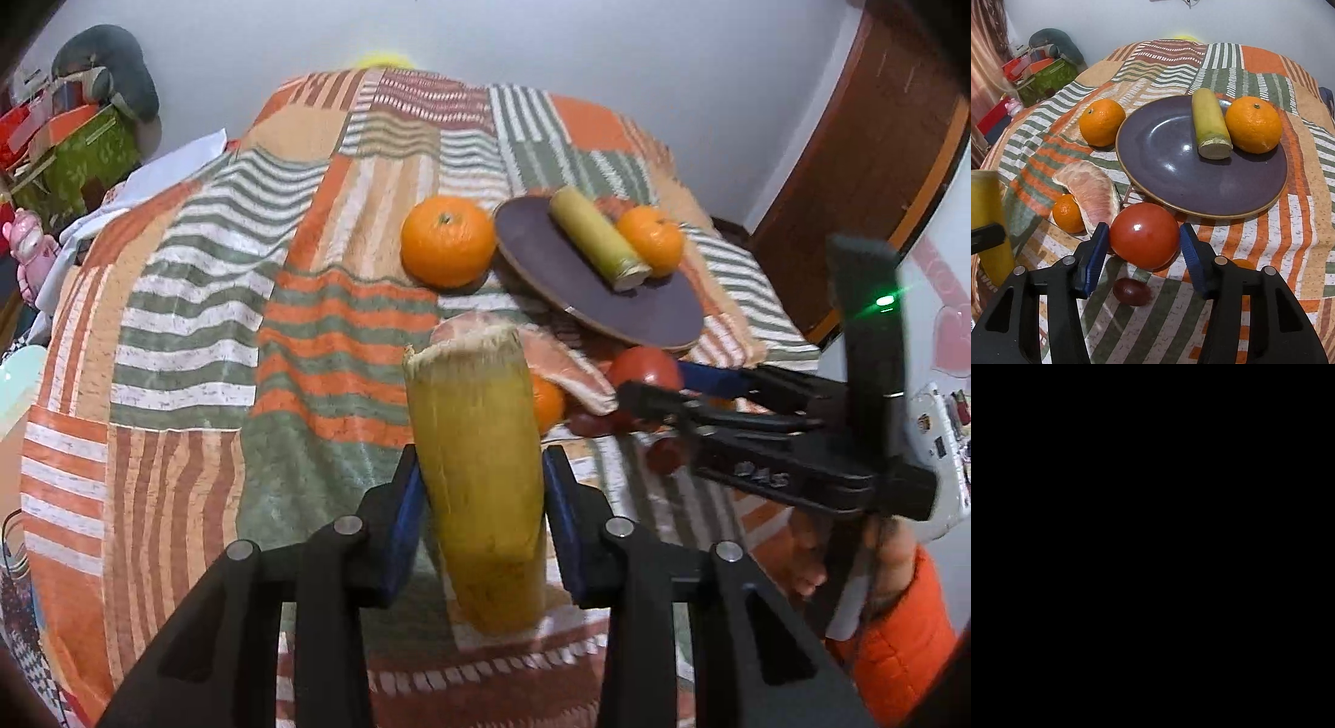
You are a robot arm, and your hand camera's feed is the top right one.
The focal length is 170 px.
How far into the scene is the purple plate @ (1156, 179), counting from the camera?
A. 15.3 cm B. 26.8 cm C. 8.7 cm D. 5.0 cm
A
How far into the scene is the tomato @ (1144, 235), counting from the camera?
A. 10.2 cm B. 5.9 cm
A
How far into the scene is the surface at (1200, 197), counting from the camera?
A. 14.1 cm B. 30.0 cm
A
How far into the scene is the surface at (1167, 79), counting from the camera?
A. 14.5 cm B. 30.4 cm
B
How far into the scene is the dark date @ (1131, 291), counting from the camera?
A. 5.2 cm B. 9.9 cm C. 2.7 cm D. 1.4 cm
B
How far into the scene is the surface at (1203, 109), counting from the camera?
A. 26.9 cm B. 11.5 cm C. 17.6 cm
C
